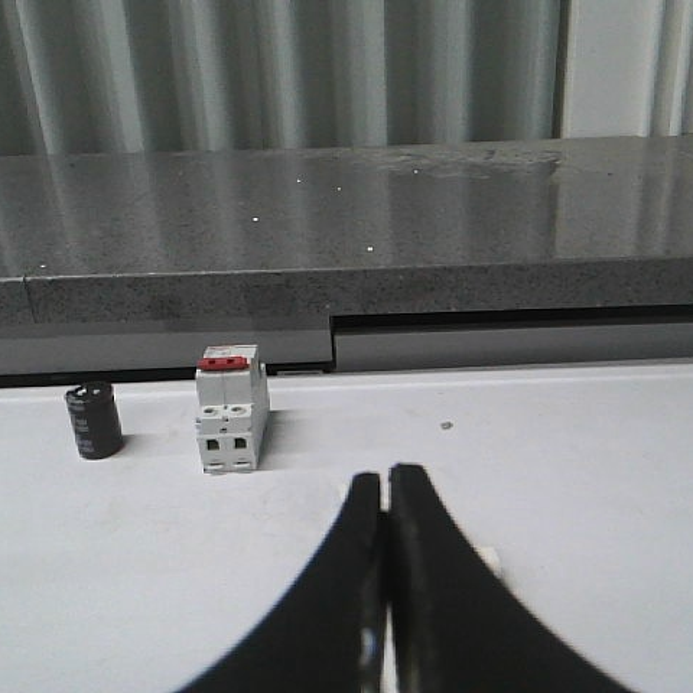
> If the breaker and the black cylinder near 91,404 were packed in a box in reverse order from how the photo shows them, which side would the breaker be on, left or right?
left
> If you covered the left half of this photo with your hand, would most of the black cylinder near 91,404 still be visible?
no
